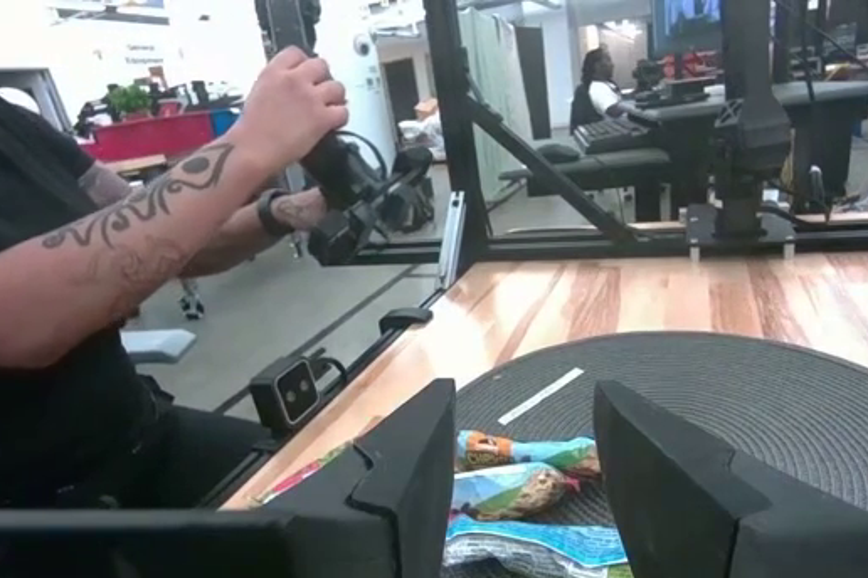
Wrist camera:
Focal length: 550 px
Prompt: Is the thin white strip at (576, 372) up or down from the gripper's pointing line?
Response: down

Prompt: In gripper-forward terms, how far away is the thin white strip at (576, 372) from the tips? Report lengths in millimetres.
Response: 327 millimetres

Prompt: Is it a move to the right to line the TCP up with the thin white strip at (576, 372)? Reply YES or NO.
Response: YES

